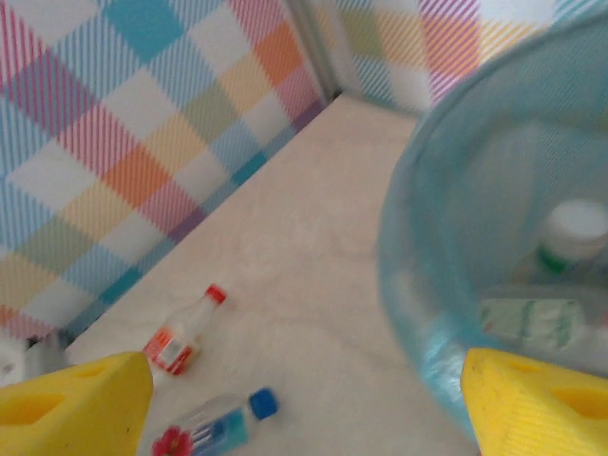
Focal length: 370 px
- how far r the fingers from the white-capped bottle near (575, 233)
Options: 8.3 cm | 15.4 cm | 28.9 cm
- 28.9 cm
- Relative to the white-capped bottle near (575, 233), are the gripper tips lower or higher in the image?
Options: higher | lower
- lower
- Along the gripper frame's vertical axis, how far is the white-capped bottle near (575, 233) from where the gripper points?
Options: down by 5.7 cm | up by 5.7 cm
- down by 5.7 cm
